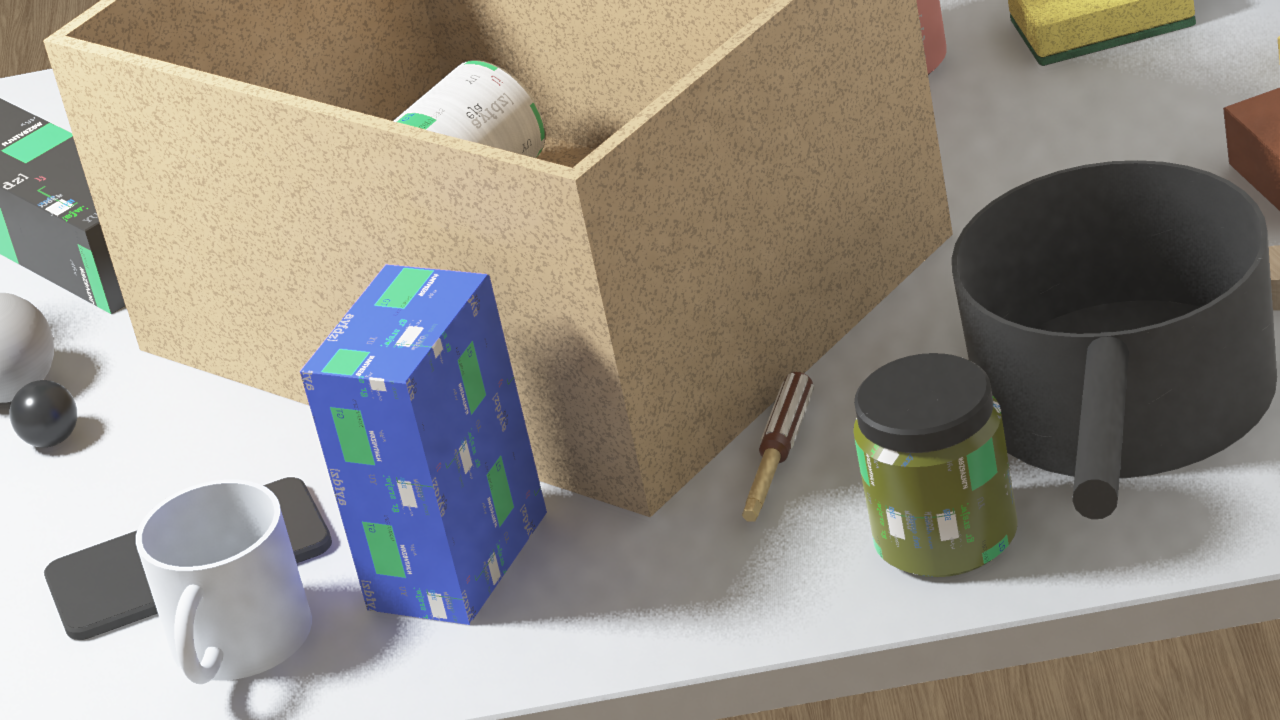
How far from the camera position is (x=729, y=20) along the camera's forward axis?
219.7cm

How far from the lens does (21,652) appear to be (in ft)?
6.621

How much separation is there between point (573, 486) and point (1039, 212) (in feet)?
0.991

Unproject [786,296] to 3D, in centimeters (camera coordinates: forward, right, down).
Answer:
(207.0, 8.2, -3.6)

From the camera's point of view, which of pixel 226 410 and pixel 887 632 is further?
pixel 226 410

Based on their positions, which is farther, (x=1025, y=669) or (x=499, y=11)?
(x=1025, y=669)

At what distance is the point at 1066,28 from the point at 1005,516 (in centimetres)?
50.2

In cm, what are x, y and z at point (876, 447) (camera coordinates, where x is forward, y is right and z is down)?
(189.4, 12.2, 4.5)

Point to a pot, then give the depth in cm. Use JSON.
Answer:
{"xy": [1116, 279], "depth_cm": 209.0}

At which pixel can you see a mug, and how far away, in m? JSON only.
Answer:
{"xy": [224, 580], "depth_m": 1.928}

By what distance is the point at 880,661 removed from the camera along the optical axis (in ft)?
6.215

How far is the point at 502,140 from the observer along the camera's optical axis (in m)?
2.238

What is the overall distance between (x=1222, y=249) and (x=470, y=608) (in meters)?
0.463

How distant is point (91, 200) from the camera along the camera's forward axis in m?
2.283

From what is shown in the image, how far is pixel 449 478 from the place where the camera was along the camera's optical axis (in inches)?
75.93

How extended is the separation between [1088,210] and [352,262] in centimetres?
41.3

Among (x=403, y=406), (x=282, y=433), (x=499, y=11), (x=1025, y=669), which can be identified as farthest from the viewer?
(x=1025, y=669)

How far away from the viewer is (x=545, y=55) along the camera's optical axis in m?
2.322

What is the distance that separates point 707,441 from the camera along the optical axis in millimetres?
2042
